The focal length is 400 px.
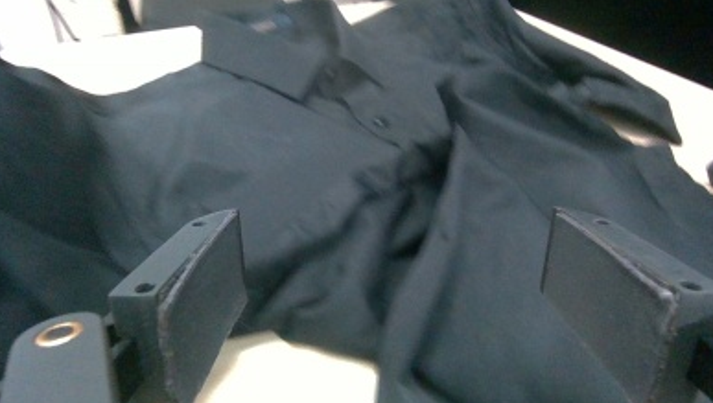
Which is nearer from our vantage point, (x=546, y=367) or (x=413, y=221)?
(x=546, y=367)

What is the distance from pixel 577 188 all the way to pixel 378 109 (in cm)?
16.4

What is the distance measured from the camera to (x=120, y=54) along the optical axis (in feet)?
1.096

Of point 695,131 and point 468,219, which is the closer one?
point 468,219

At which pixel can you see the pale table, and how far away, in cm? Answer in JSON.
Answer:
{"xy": [288, 391], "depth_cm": 15.5}

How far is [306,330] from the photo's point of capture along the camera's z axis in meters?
0.166

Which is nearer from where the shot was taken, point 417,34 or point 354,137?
point 354,137

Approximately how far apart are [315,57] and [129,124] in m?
0.137

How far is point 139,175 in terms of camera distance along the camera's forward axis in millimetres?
214

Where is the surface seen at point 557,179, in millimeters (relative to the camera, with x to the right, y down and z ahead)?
(100, -11, 199)

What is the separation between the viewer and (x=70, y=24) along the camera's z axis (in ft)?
3.884

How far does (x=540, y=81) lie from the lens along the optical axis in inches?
14.03

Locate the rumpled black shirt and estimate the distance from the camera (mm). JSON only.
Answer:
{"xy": [334, 159], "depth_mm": 261}

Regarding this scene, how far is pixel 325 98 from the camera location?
12.13 inches

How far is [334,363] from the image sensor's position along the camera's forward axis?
165mm

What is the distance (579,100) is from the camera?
32.8 cm

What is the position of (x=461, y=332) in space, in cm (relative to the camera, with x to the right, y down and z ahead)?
(4.3, 5.3, 16.2)

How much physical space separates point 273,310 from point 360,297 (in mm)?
37
